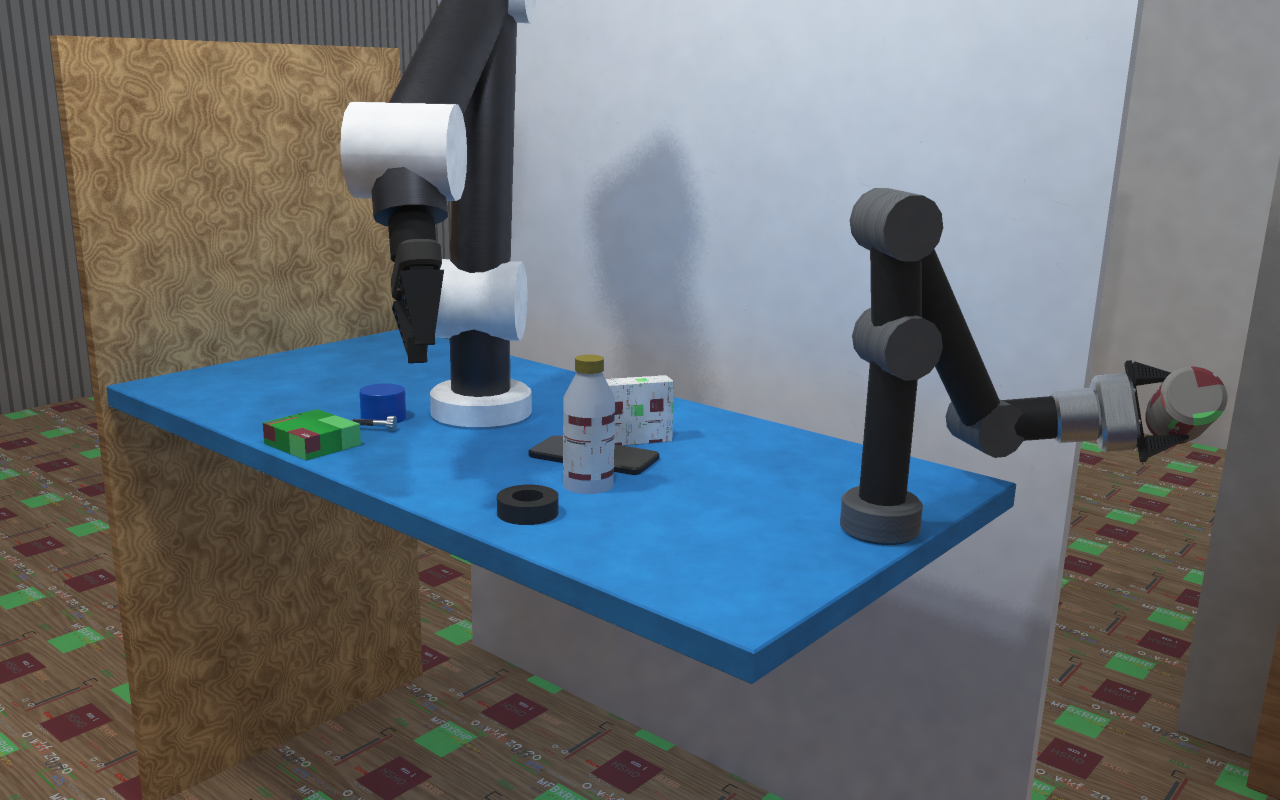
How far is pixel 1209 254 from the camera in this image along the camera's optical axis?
3402 millimetres

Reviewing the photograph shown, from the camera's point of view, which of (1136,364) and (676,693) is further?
(676,693)

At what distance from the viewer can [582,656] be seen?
6.564 ft

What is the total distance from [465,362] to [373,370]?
12.04 inches

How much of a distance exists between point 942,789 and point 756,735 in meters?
0.32

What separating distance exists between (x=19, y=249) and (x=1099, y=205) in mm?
3349

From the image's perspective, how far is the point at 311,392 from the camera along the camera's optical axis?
1.51 m

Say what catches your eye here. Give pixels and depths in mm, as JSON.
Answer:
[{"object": "bottle", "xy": [588, 429], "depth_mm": 1153}]

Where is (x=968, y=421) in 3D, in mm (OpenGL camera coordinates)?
(347, -23, -1176)

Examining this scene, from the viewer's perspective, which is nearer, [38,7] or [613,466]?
[613,466]

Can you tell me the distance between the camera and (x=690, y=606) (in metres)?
0.93

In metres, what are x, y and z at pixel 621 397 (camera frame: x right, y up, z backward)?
(-0.022, 0.003, -1.308)

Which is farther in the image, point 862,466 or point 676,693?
point 676,693

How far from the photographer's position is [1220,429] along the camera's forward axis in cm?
348.7

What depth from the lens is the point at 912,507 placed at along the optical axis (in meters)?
1.06

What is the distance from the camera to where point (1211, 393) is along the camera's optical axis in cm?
111.6

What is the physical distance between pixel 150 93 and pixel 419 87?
1.795ft

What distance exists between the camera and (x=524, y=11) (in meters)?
1.34
